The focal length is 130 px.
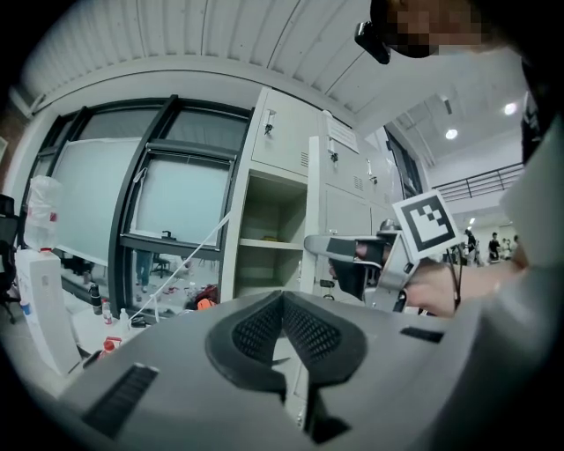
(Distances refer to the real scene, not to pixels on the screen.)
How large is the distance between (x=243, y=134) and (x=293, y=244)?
4.799 feet

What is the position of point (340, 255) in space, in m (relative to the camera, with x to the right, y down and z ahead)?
(0.073, 0.037, 0.154)

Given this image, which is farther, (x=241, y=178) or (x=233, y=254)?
(x=241, y=178)

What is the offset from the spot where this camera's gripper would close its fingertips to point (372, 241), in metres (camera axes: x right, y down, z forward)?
(0.098, -0.034, 0.027)

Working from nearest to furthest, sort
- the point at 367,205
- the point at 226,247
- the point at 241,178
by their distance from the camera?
the point at 226,247
the point at 241,178
the point at 367,205

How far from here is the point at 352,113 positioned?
4.377 ft

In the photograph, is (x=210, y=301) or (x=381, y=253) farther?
(x=210, y=301)

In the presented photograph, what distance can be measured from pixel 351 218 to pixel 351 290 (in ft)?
1.327

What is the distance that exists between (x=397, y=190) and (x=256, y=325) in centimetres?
136.6

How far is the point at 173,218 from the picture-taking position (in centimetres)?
89.8

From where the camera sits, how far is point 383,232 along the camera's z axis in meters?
0.128

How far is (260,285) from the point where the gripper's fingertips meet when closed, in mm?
568

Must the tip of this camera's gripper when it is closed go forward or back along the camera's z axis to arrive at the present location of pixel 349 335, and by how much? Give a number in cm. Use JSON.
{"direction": "back", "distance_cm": 6.3}

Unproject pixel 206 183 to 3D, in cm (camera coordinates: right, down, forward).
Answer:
(-63.3, -35.5, 103.0)

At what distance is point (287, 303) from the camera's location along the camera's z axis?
0.096 meters

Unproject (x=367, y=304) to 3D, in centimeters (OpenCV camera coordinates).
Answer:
(10.6, 9.7, 13.1)

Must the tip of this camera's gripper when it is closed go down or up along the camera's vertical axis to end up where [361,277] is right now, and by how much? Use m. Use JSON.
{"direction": "down", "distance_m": 0.025}

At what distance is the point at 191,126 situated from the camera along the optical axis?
3.545 feet

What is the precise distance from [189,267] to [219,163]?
101.7cm

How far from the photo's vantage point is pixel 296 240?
2.002 feet

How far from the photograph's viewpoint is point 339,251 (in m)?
0.155

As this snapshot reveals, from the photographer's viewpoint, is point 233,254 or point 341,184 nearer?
point 233,254

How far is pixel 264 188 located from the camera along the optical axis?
0.524 meters

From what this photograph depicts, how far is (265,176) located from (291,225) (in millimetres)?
325

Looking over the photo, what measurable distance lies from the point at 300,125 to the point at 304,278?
59.0cm

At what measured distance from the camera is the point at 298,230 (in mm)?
610

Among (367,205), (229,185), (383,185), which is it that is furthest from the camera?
(229,185)
